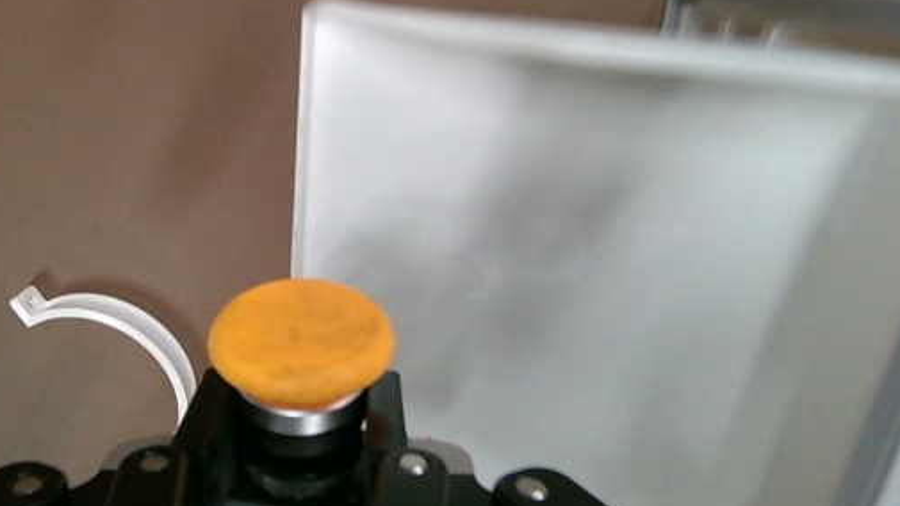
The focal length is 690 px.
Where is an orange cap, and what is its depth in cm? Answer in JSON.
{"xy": [296, 342], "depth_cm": 13.7}
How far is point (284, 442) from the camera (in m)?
0.130
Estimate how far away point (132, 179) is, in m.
0.502
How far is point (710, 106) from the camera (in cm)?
18.5
